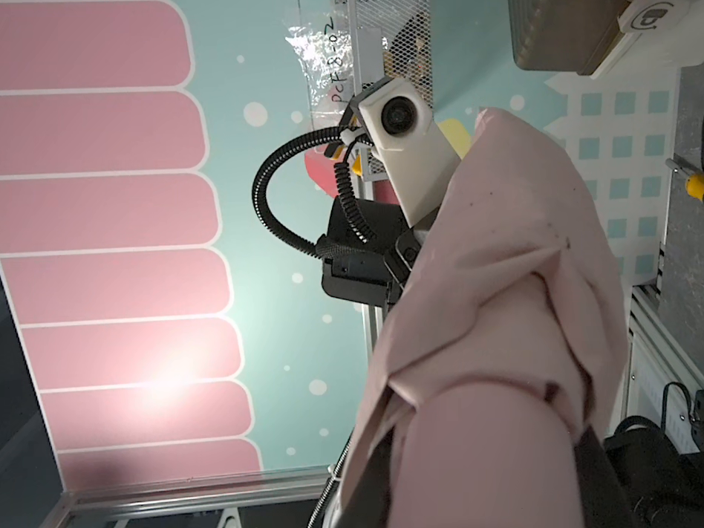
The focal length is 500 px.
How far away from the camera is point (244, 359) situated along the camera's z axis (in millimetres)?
863

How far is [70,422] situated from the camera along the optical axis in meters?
0.949

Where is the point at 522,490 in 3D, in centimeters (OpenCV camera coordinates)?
(2.3, 2.8, 6.7)

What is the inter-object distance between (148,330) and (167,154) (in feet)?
0.854

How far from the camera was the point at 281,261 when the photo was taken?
78.7 centimetres

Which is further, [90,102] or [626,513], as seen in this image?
[90,102]

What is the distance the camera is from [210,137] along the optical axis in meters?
0.728

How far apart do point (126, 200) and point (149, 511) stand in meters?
0.494

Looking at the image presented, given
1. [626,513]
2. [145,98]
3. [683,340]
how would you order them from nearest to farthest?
[626,513] → [683,340] → [145,98]

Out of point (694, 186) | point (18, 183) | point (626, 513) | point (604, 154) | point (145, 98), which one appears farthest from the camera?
point (18, 183)

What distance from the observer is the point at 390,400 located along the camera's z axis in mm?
90

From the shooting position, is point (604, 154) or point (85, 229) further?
point (85, 229)

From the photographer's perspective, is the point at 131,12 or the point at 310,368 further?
the point at 310,368

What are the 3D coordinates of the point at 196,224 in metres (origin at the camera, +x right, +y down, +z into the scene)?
(-0.208, -0.059, 0.783)

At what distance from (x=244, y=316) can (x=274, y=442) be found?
0.221 metres

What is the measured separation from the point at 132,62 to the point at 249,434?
557 millimetres

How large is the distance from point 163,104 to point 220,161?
9.6cm

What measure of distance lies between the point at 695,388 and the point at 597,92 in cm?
38.4

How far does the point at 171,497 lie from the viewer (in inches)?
37.96

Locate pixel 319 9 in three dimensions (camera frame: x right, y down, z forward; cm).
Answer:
(-3.6, -28.1, 58.1)

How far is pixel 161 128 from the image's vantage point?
73.3cm

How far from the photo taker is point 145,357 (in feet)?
2.897

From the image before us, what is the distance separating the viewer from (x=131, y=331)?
0.868 metres
